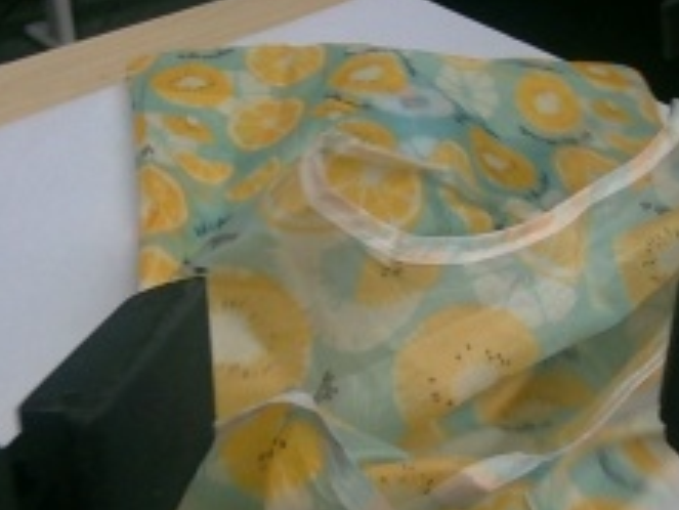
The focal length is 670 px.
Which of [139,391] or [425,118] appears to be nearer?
[139,391]

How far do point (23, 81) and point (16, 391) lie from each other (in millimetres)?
271

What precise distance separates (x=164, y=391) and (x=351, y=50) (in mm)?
382

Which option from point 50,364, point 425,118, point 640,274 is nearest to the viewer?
point 640,274

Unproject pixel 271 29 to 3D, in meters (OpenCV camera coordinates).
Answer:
(-0.051, -0.173, 0.521)

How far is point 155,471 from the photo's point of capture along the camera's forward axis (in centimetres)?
7.9

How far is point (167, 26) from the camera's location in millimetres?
534

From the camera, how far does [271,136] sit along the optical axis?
390 millimetres

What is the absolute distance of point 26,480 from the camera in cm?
6.7

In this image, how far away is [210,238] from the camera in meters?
0.293

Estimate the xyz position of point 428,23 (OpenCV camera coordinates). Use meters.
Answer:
(0.075, -0.192, 0.556)

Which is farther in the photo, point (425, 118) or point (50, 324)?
point (425, 118)

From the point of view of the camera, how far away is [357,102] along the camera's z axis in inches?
15.22

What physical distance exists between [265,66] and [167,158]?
116 mm

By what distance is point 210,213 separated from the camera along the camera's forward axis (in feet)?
1.061

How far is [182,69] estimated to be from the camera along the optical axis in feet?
1.365

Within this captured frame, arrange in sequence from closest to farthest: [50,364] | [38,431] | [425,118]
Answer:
1. [38,431]
2. [50,364]
3. [425,118]

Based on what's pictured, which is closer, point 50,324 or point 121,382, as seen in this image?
point 121,382

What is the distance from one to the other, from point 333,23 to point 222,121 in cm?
18.7

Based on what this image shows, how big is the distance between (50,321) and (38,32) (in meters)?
1.841

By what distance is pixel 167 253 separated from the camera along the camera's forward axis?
304 millimetres

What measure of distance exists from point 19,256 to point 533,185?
26.2 centimetres

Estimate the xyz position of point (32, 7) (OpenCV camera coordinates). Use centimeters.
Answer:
(-87.1, -70.3, 196.7)
